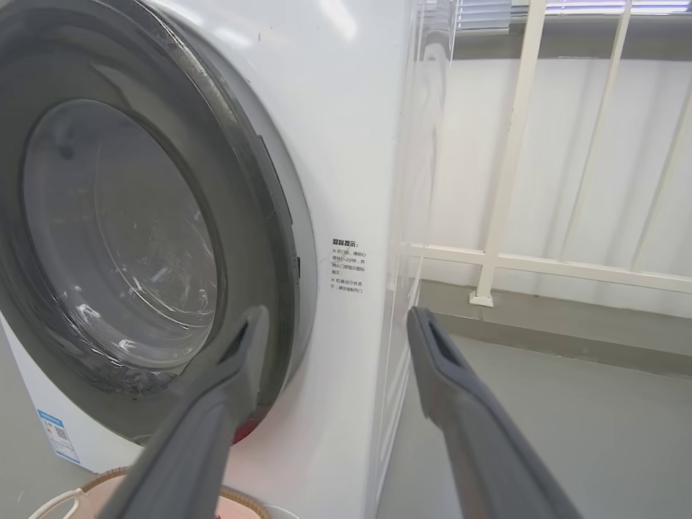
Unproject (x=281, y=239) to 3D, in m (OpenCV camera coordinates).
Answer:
(-0.049, -0.014, 0.256)

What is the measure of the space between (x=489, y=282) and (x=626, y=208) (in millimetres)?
403

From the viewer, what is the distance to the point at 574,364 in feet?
3.116

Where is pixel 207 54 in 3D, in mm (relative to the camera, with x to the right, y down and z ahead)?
(-100, -147, 244)

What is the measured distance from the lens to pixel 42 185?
0.383 meters

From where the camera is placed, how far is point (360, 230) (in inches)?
10.99

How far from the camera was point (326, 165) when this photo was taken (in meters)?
0.270

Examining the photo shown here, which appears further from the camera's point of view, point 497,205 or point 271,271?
point 497,205

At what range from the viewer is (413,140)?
28.8 cm

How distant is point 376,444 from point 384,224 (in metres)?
0.248

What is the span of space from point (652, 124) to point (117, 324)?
123.1 cm

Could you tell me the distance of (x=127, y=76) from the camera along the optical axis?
0.838 feet

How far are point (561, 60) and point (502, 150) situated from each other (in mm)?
249

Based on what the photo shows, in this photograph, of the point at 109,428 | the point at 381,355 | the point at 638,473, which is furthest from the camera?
the point at 638,473

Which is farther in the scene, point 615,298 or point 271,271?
point 615,298

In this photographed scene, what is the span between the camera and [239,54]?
25.9cm

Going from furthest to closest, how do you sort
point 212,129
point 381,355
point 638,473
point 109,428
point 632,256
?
point 632,256 > point 638,473 > point 109,428 > point 381,355 > point 212,129

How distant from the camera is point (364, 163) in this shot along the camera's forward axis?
0.262 metres

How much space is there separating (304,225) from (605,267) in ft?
3.333

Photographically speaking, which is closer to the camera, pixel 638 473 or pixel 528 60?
pixel 638 473

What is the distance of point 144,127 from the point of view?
0.276 metres

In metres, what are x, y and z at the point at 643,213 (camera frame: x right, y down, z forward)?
(0.787, -0.124, 0.968)

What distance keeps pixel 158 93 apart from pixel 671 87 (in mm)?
1147
